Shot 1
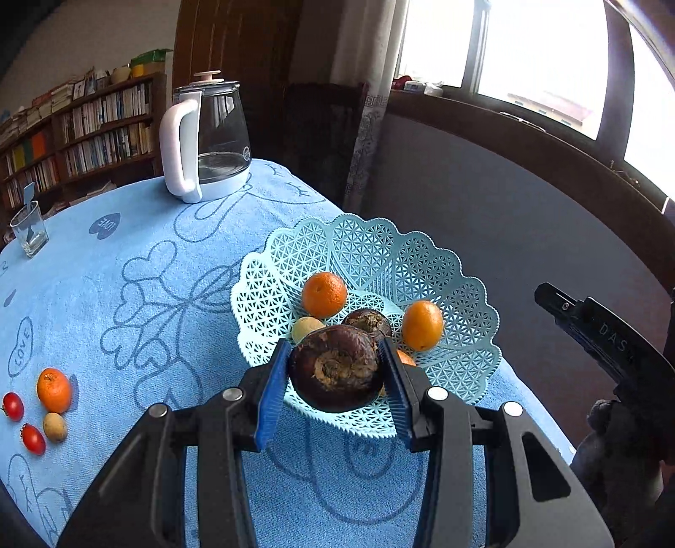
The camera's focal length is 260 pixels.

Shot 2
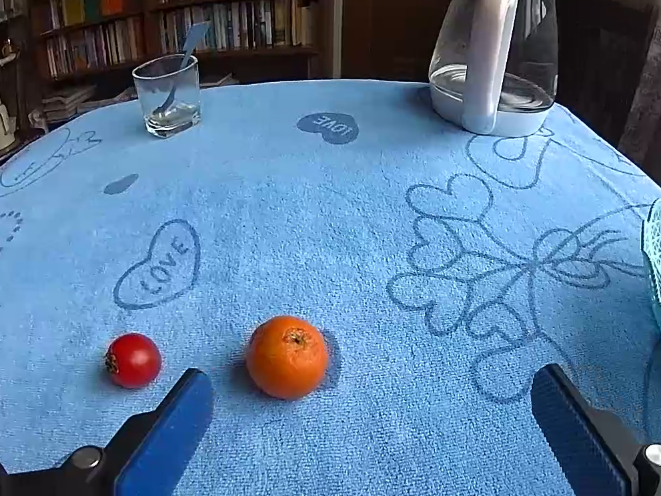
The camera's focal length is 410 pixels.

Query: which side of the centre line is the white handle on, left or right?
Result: Right
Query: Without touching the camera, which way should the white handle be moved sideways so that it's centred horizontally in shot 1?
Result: Right
